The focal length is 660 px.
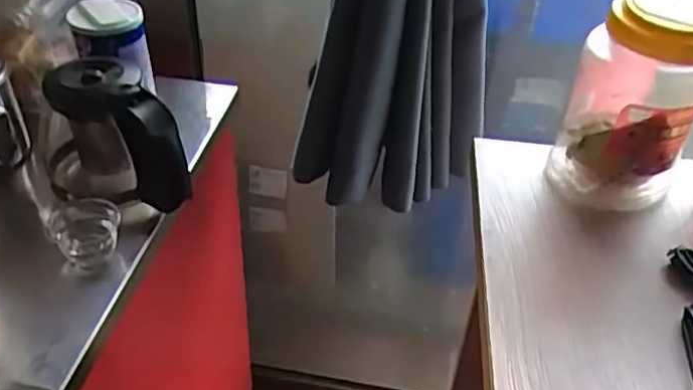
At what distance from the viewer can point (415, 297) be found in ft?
4.173

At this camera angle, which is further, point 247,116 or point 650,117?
point 247,116

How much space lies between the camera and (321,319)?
1.328 m

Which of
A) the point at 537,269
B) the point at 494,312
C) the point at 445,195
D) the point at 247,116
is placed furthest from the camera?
the point at 445,195

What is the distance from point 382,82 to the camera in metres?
0.712

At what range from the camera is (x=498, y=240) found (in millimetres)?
532

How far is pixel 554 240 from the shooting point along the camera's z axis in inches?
21.23

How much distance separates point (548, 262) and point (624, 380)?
4.81 inches

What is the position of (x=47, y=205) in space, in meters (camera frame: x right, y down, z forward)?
(-0.278, 0.010, 0.646)

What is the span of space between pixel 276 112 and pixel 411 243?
39.6cm

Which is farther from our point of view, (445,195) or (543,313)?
(445,195)

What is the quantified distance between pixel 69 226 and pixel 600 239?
1.445 feet

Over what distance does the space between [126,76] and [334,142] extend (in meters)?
0.339

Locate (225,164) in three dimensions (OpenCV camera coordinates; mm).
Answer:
(-123, -32, 690)

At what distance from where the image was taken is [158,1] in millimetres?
671

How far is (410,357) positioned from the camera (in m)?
1.275

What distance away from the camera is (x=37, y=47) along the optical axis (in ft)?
2.071

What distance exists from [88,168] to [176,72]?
201 mm

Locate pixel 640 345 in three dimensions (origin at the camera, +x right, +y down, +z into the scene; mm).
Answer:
(200, 103, 443)

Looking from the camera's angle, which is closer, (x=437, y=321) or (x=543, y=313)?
(x=543, y=313)

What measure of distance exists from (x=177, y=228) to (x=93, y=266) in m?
0.226

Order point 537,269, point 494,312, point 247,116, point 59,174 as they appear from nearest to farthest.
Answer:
point 494,312, point 537,269, point 59,174, point 247,116

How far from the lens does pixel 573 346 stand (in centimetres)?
44.8
